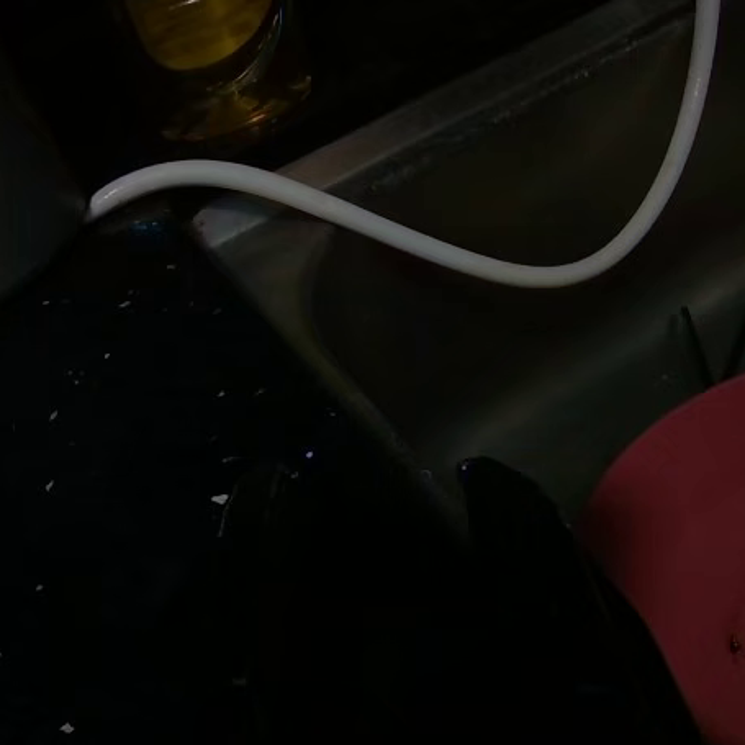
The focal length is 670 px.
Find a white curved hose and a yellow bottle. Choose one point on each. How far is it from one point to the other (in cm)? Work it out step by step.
White curved hose: at (177, 172), depth ≈ 27.7 cm
Yellow bottle: at (230, 58), depth ≈ 30.6 cm
Gap in the image plane ≈ 6.5 cm
Depth gap = 30.6 - 27.7 = 2.9 cm
Total distance = sqrt(gap in the image plane^2 + depth gap^2) = sqrt(6.5^2 + 2.9^2) = 7.1 cm
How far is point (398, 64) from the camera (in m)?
0.323
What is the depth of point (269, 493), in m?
0.100
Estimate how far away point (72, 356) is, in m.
0.216
